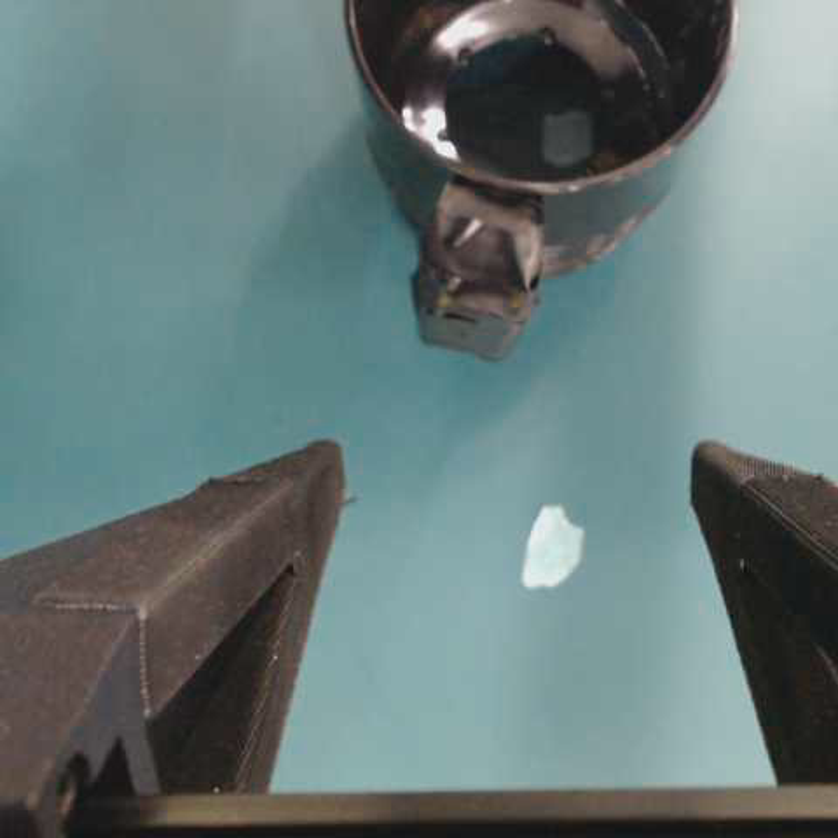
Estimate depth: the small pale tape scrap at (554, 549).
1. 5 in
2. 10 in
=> 2
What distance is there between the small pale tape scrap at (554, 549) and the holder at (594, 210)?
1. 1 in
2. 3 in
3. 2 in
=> 2
